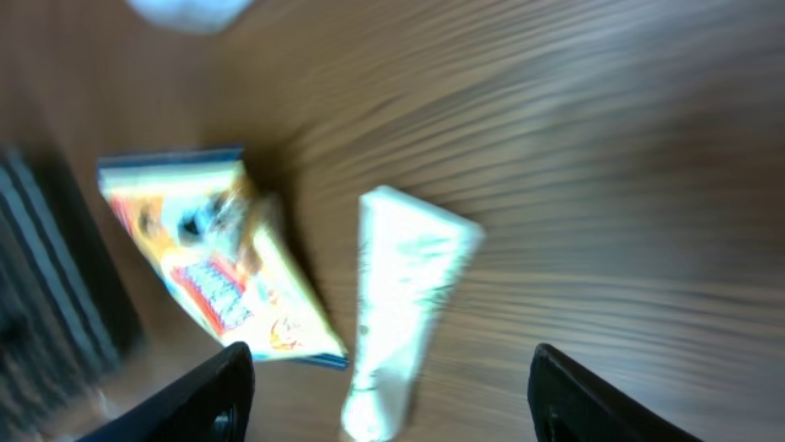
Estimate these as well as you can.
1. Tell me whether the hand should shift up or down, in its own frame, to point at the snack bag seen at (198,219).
down
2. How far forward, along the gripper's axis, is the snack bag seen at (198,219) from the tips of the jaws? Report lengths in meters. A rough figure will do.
0.17 meters
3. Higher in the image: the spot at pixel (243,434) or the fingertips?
the fingertips
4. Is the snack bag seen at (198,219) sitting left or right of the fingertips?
left
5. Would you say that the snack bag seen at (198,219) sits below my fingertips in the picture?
no
